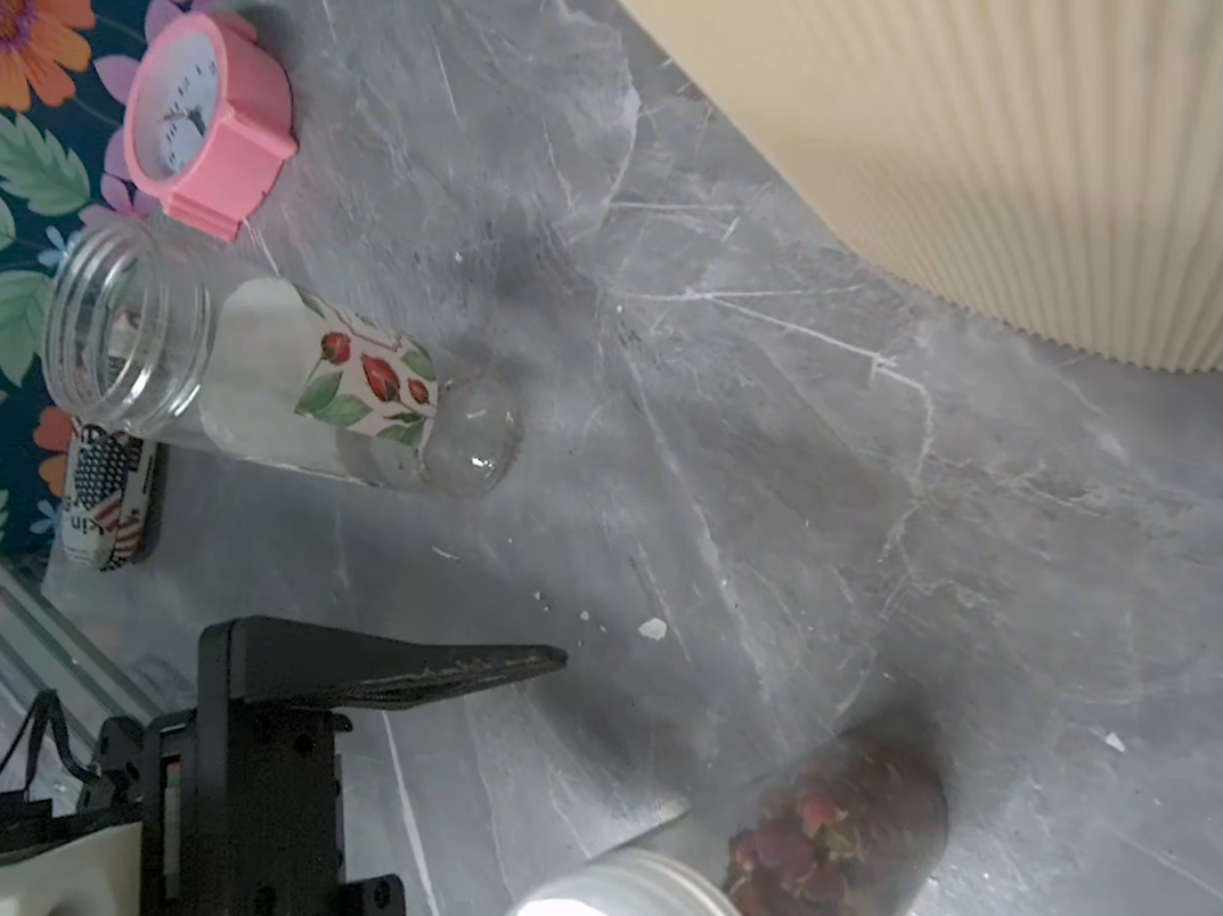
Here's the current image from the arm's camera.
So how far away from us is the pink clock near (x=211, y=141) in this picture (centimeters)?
I'd estimate 44.7 cm.
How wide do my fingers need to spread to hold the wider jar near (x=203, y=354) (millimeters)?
Close to 61 mm.
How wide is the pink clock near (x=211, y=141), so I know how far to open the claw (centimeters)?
11.2 cm
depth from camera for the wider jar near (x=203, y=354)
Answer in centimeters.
Approximately 25.0 cm.
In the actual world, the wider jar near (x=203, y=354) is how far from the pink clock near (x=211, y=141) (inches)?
Roughly 11.1 in in a straight line.
